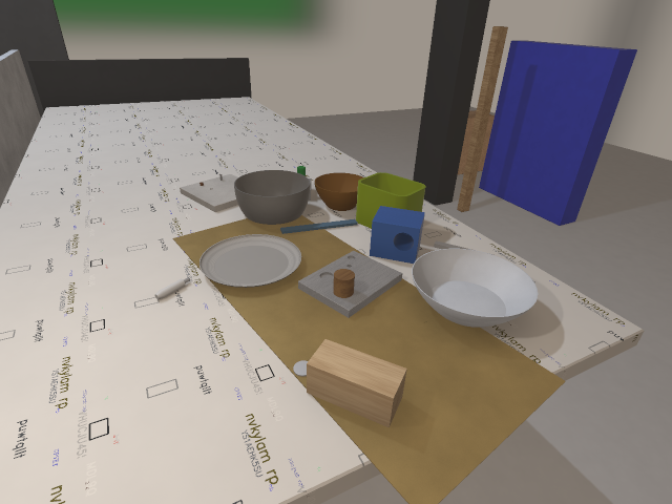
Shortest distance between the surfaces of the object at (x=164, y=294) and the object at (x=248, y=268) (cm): 1.9
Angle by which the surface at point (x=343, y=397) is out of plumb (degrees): 0
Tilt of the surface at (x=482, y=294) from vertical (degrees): 90
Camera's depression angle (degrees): 30
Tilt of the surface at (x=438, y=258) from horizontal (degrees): 59
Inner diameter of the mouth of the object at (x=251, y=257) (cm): 14.7
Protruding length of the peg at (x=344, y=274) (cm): 2.8
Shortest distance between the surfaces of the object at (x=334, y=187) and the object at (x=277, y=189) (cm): 1.3
